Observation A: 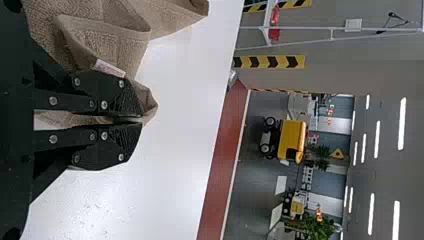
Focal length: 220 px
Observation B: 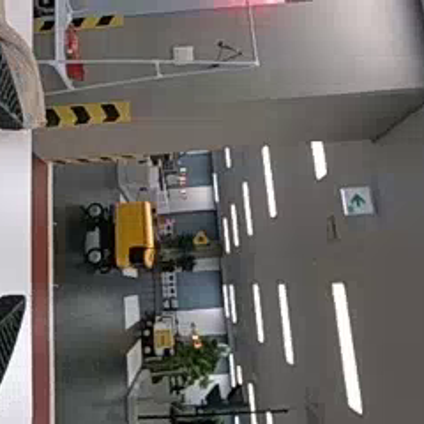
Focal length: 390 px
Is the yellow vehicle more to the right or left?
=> left
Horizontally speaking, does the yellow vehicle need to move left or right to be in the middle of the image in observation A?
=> left
